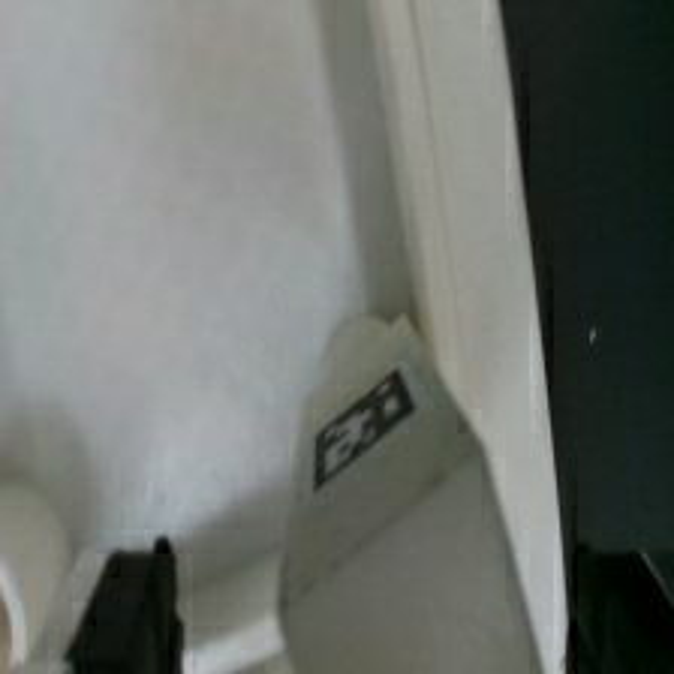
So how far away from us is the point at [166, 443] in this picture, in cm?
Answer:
14.7 cm
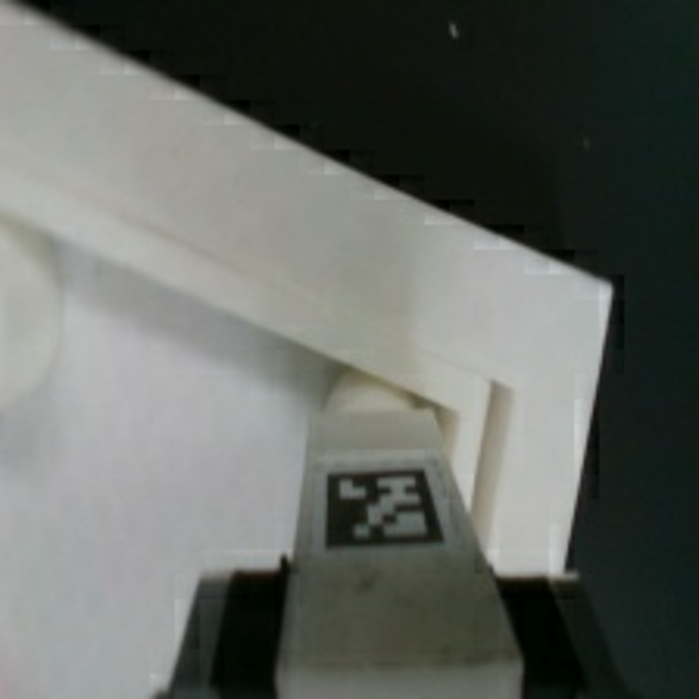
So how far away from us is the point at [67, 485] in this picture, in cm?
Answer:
15.4 cm
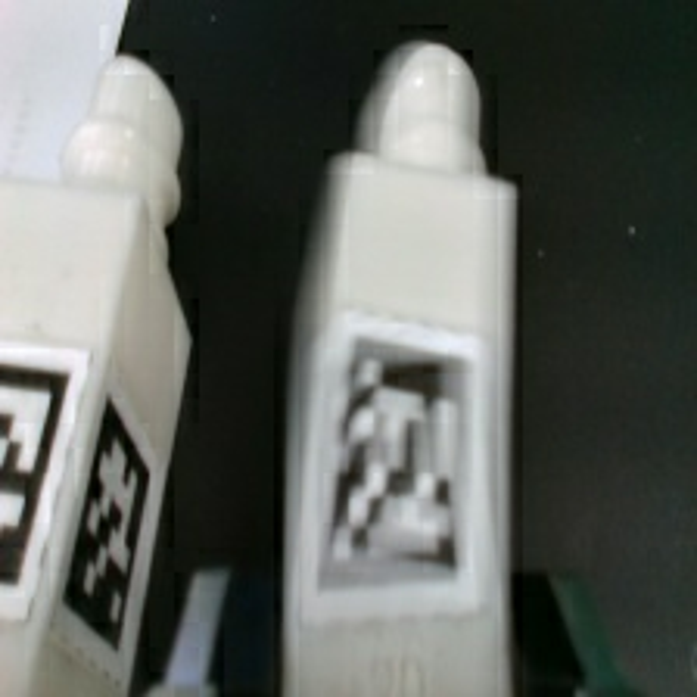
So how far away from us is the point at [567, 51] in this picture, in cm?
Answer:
14.3 cm
